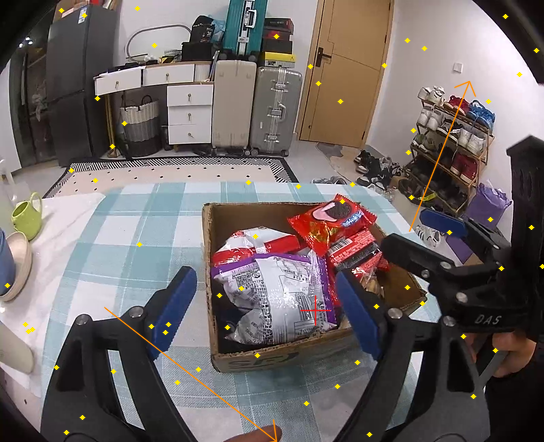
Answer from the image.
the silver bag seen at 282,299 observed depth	16.3 centimeters
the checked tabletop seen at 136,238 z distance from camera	35.4 centimeters
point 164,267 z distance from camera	31.9 centimeters
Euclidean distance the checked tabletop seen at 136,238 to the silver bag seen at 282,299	33.3 centimeters
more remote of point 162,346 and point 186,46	point 186,46
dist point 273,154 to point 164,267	192.9 centimeters
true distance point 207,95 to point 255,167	80.0 centimeters
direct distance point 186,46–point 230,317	208.4 centimeters
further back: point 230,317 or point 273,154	point 273,154
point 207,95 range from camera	157.9 centimeters
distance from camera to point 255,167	184.9 centimeters
